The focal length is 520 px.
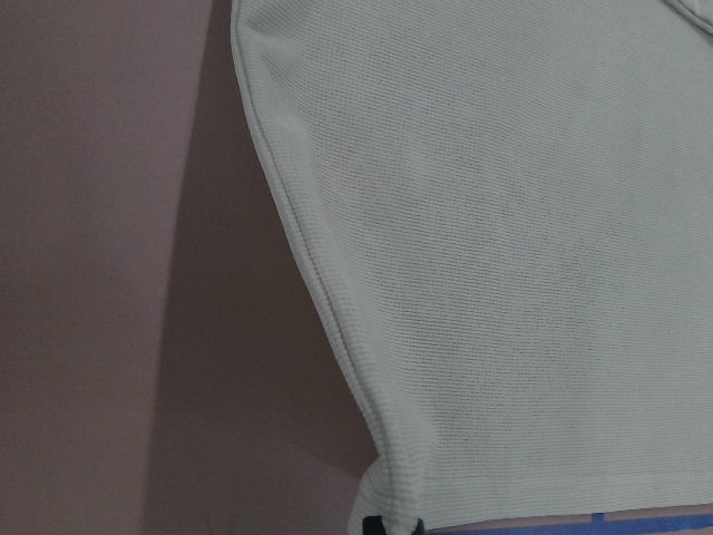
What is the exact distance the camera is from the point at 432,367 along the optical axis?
252 mm

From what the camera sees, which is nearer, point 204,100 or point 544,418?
point 204,100

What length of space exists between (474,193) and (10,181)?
0.208 metres

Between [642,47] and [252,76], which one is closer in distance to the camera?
[252,76]

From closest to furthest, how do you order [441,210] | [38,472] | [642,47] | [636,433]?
1. [38,472]
2. [441,210]
3. [636,433]
4. [642,47]

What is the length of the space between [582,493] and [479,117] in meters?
0.208

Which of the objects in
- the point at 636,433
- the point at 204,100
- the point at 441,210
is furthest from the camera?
the point at 636,433

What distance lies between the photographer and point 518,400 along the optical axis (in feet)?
0.885

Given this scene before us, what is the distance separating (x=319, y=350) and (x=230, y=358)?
0.041m

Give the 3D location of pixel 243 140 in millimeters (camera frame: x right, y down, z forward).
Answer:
(-51, -58, 233)

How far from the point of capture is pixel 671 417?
1.040ft

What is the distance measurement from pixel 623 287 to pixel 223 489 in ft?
0.832

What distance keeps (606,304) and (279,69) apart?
0.748ft

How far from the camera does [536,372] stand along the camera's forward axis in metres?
0.278

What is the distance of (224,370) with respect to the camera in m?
0.227

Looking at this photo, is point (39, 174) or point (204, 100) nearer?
point (39, 174)

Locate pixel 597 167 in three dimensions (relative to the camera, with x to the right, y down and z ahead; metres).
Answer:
(0.144, -0.062, 0.311)

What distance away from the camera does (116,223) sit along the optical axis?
21.3 centimetres

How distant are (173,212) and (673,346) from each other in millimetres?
310

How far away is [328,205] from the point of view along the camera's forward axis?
0.243 meters

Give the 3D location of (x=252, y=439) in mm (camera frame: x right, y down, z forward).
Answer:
(-47, 75, 231)

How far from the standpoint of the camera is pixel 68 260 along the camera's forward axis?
20.6 cm

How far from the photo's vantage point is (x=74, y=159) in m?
0.207
